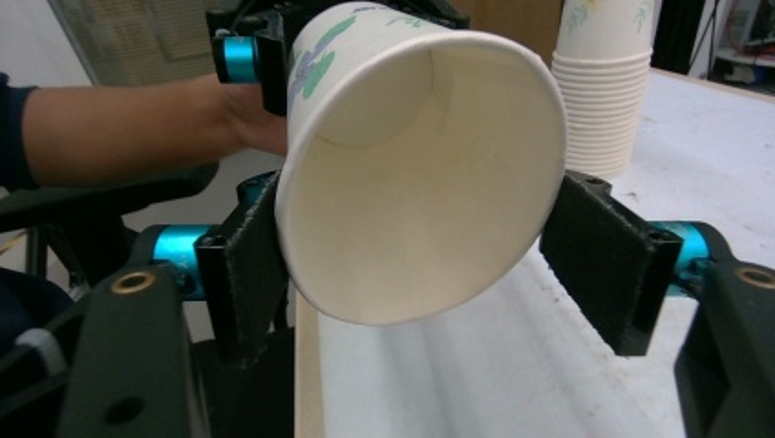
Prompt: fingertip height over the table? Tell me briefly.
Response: To bring its tips level with the table, the hand must descend 11.4 cm.

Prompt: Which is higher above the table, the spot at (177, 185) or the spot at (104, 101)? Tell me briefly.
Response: Of the spot at (177, 185) and the spot at (104, 101), the spot at (104, 101) is higher.

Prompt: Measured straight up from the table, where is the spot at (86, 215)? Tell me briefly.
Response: Relative to the table, the height of the spot at (86, 215) is 1.9 cm.

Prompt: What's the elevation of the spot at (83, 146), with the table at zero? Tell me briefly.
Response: Relative to the table, the height of the spot at (83, 146) is 9.4 cm.

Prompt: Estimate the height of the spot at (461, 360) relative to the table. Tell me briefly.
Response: Relative to the table, the height of the spot at (461, 360) is 0.0 cm.

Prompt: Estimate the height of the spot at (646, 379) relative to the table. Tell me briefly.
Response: Relative to the table, the height of the spot at (646, 379) is 0.0 cm.

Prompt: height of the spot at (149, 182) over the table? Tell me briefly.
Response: The spot at (149, 182) is 4.1 cm above the table.

